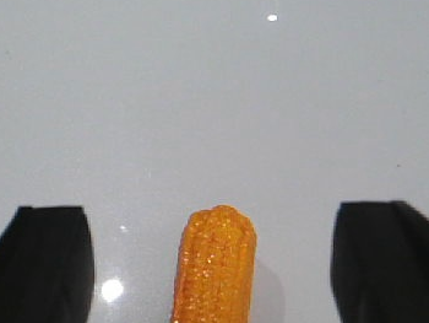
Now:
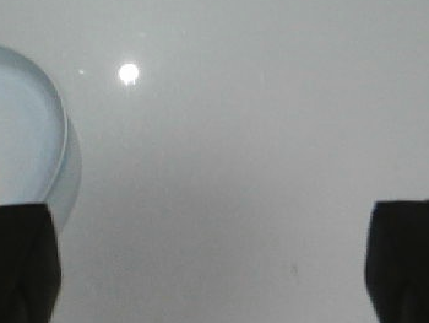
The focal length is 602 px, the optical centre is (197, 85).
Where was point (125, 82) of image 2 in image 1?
hidden
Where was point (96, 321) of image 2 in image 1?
out of view
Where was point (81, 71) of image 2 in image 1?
hidden
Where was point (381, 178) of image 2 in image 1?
hidden
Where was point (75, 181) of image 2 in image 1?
out of view
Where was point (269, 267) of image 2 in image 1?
out of view
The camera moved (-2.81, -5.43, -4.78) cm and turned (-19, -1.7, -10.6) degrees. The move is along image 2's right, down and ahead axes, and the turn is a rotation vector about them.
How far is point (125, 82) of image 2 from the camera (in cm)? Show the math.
Match in image 1: hidden, so can't triangulate
Depth by eye ≈ 48.2 cm
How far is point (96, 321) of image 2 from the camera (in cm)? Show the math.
Match in image 1: out of view, so can't triangulate
Depth by eye ≈ 40.0 cm
